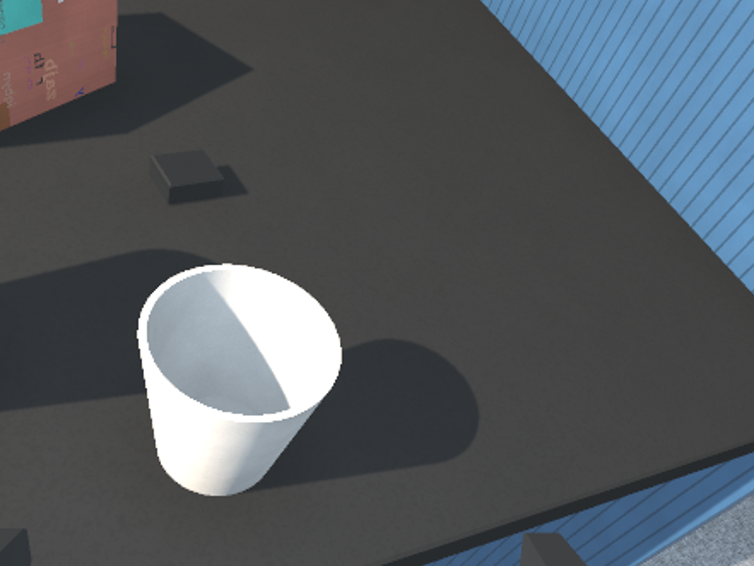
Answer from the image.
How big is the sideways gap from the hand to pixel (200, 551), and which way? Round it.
Left by 0.05 m
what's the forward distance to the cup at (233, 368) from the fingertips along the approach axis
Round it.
0.19 m
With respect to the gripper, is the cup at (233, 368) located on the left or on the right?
Left
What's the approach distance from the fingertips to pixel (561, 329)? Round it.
0.32 m
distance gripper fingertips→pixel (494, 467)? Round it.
0.25 m
